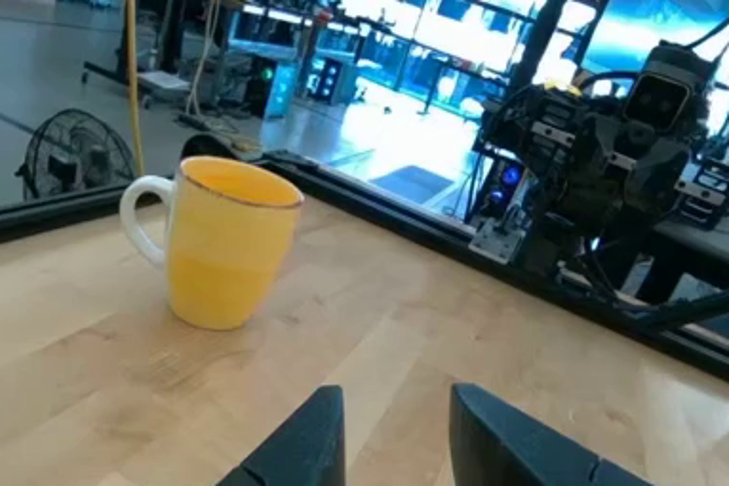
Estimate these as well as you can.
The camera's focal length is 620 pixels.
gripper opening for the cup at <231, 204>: 12.0 centimeters
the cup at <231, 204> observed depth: 38.3 centimeters
